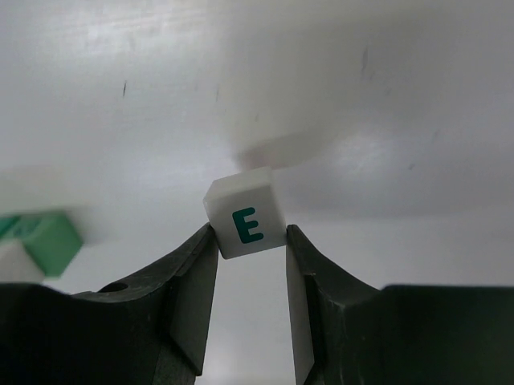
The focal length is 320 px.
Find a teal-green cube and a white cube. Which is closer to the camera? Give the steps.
Teal-green cube: pixel (49, 237), depth ≈ 18.9 cm
White cube: pixel (246, 220), depth ≈ 13.4 cm
Depths: 13.4 < 18.9
Closer: white cube
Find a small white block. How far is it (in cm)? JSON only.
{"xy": [18, 268], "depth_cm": 17.2}
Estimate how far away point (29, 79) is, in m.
0.152
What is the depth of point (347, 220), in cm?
19.5
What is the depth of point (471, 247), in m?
0.204
